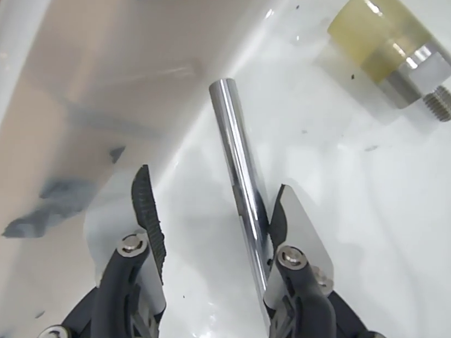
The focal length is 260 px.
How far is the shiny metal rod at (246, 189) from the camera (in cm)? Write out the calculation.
Real size ≈ 9.3 cm
Endpoints: (220, 79), (264, 263)
Size in the image = √((264 - 220)² + (263 - 79)²) = 189 px
Distance from the camera = focal length · real size / size in the image = 260 · 9.3 / 189 = 12.8 cm
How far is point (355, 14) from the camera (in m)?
0.097
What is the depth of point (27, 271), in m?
0.116
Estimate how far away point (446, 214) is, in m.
0.109
